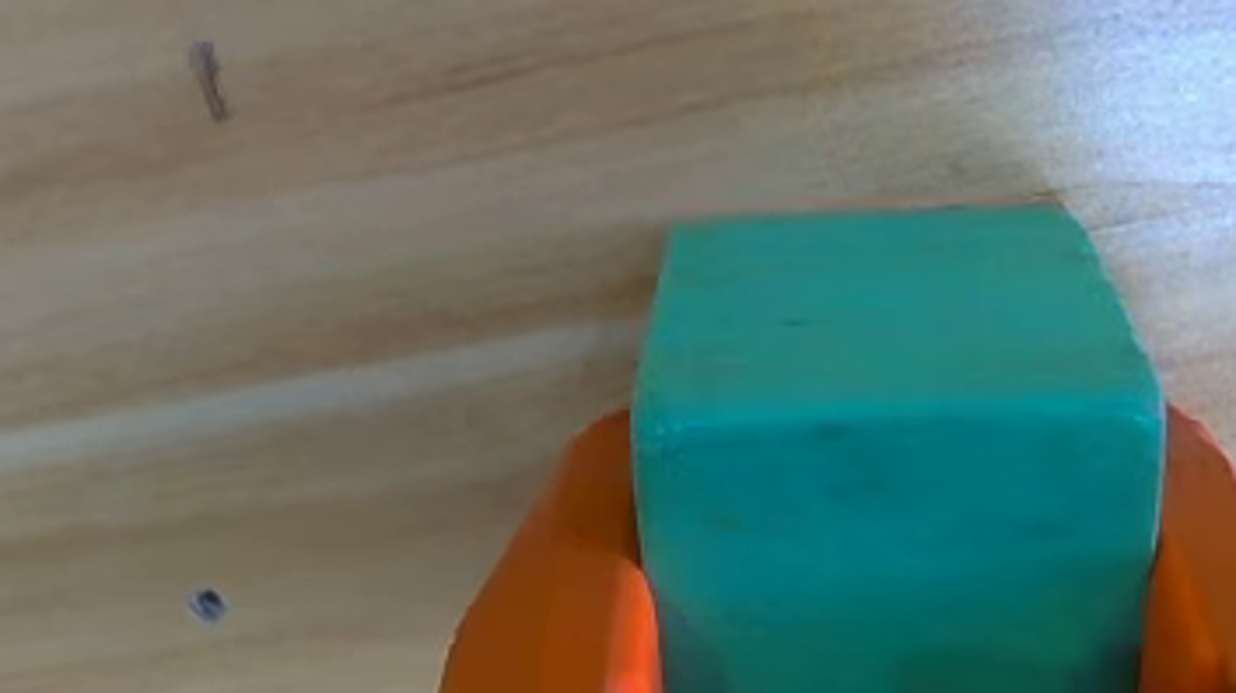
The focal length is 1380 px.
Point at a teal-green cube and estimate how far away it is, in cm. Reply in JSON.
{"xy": [894, 407], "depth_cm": 10.3}
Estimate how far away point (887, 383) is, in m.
0.104
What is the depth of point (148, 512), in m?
0.155
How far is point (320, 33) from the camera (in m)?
0.131
